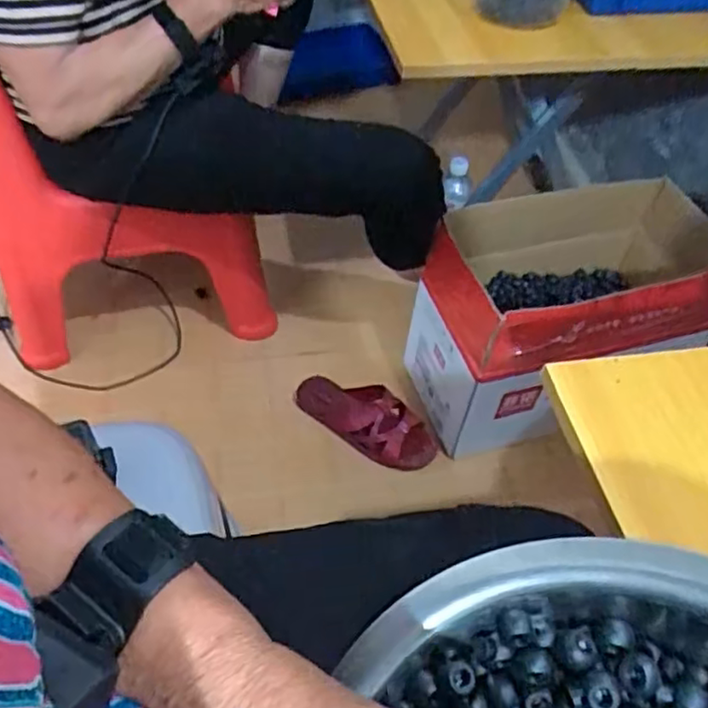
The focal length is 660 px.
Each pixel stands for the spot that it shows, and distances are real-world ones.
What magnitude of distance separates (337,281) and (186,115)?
480 millimetres

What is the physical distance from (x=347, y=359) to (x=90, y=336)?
1.407ft

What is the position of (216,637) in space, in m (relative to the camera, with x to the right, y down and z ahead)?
(-0.053, 0.109, 0.253)

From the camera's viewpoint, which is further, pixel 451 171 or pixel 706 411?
pixel 451 171

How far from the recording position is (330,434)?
0.986m

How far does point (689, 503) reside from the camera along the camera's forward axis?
16.35 inches

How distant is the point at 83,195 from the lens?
0.849 meters

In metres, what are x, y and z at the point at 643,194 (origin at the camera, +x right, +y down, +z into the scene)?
(0.430, -0.237, 0.985)

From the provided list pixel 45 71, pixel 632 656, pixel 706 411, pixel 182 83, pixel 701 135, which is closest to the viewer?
pixel 632 656

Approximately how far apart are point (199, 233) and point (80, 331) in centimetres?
32.2

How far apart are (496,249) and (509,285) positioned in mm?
61

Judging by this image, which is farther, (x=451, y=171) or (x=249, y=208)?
(x=451, y=171)

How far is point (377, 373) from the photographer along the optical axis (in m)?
1.135

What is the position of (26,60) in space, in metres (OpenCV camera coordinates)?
(-0.335, -0.301, 0.662)

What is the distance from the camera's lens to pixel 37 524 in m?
0.259

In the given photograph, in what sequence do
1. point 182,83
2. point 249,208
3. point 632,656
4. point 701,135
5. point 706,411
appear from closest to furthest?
point 632,656
point 706,411
point 182,83
point 249,208
point 701,135

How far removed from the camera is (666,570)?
0.950 feet

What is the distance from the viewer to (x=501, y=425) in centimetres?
96.6

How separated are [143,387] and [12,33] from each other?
0.545 metres

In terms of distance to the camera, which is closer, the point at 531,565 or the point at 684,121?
the point at 531,565

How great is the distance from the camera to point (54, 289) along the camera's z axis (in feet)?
3.129

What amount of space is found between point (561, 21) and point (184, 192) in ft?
1.747

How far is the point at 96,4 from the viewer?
0.682 meters
